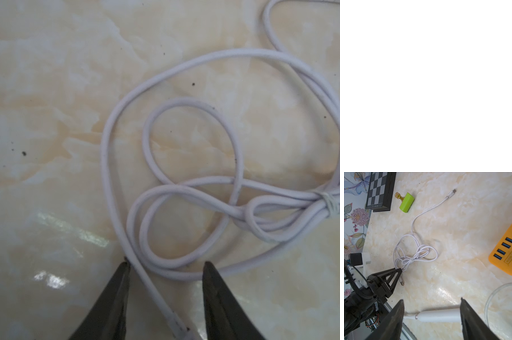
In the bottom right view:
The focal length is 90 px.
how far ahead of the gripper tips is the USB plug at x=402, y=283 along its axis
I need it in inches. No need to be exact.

7 inches ahead.

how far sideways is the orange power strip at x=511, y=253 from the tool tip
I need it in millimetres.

Best guess: 127 millimetres right.

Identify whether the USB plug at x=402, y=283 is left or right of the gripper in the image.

That's left.

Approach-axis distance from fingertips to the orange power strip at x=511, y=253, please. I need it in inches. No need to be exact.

3 inches.

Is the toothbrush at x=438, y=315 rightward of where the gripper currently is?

Yes

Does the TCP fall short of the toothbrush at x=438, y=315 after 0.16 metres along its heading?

No

